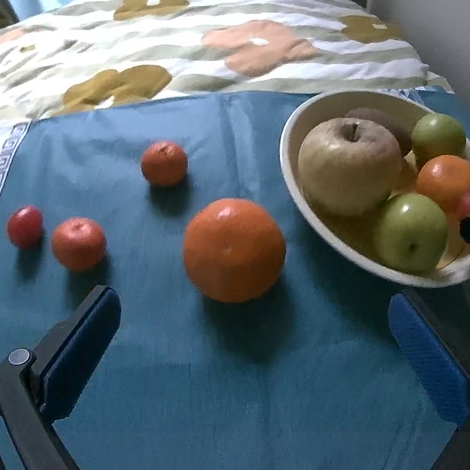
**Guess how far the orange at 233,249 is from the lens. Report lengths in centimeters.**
16.5cm

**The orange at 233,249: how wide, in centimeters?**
5.8cm

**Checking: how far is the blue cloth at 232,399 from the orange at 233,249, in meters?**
0.090m

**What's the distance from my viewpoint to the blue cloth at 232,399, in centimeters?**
15.7cm

